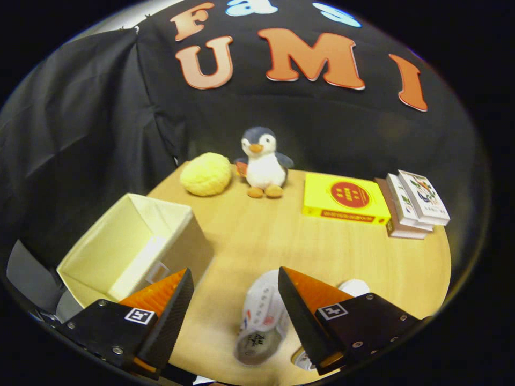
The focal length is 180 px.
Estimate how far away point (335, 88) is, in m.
0.412
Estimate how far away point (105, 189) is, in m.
0.818
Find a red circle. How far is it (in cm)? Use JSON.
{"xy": [351, 196], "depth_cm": 41.2}
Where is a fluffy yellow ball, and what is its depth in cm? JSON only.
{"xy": [206, 175], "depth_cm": 49.7}
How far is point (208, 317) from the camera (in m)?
0.254
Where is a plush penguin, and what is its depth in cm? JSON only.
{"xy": [265, 172], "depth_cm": 48.2}
